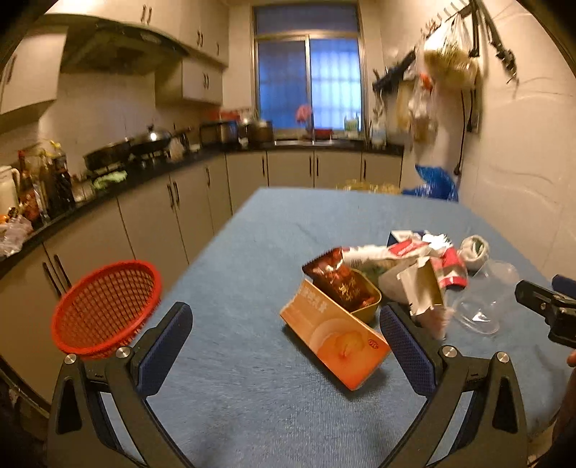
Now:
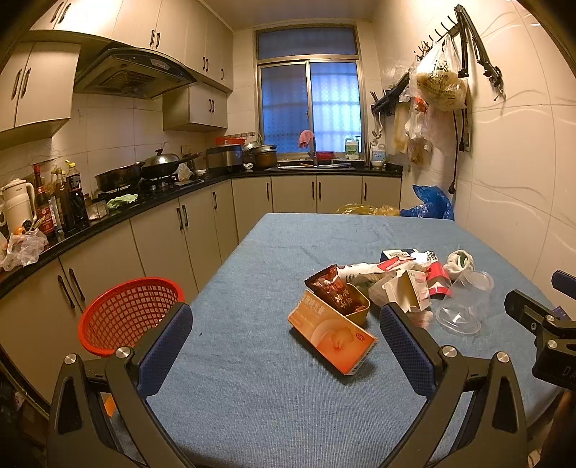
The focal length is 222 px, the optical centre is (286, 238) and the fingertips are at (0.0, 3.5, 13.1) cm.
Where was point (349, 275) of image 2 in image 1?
[355, 260]
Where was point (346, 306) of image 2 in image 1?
[352, 299]
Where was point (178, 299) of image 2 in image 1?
[155, 285]
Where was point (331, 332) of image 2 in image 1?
[336, 336]
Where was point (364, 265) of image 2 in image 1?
[372, 248]
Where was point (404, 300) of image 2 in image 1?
[424, 294]
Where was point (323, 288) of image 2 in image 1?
[325, 277]
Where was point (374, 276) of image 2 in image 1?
[386, 262]
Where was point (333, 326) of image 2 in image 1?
[338, 327]
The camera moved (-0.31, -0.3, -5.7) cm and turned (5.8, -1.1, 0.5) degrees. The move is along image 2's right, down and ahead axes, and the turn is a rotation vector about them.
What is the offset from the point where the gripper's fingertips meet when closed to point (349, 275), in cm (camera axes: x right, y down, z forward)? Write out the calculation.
Match in image 1: (355, 260)
Lens distortion: small
With the camera's turn undone = (355, 260) rotated by (-5.8, 1.1, -0.5) degrees = (361, 283)
Disparity in x = 361 - 349 = 12 px
Pixels from centre = 361 - 286 = 75 px
Depth = (focal length * move right - pixels from centre * move ahead) / disparity = (222 * (-0.31) - 75 * (-5.7)) / 12 = (-68.82 - (-427.5)) / 12 = 358.68 / 12 = 29.9 cm
Right of the camera: about 8.9 cm
Down from the camera: about 5.2 cm
From the fingertips = (right, down, depth) - fingertips = (8.9, 5.2, 29.9) - (0.0, 3.5, 13.1) = (8.9, 1.7, 16.8) cm
Would closing now pinch that exact spot? no
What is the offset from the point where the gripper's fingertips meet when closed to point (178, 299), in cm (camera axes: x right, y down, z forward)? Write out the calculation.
Match in image 1: (155, 285)
Lens distortion: too large to triangulate
Depth by eye: about 30.4 cm
Right of the camera: about -16.7 cm
Down from the camera: about 9.4 cm
From the fingertips = (right, down, depth) - fingertips = (-16.7, 9.4, 30.4) - (0.0, 3.5, 13.1) = (-16.7, 5.9, 17.3) cm
Would closing now pinch that exact spot? no
